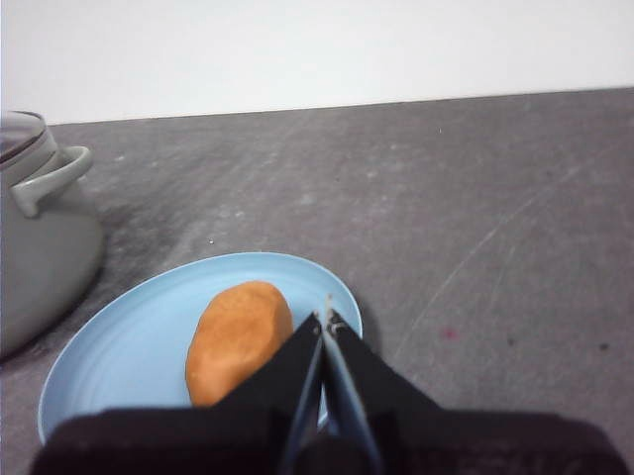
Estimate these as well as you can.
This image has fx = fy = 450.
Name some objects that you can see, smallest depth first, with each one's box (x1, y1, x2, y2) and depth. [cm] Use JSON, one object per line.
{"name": "orange potato", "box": [185, 281, 292, 406], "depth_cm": 24.7}
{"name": "light blue plate", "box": [38, 252, 362, 442], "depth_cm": 31.5}
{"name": "gray pot", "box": [0, 112, 103, 356], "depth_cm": 33.2}

